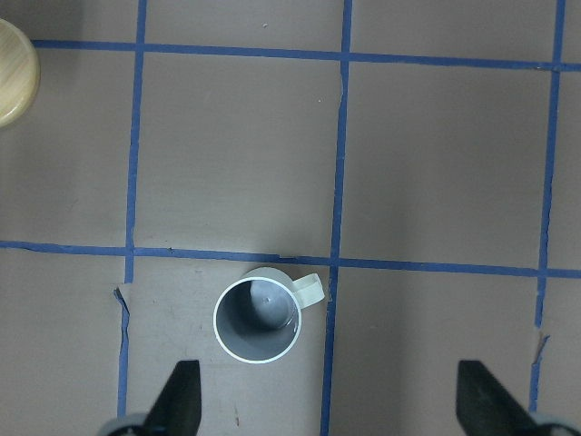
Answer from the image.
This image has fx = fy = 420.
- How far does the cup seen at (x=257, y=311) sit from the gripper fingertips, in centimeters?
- 34.2 centimeters
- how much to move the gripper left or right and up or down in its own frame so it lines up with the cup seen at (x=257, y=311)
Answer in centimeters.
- left by 5.5 centimeters, down by 8.5 centimeters
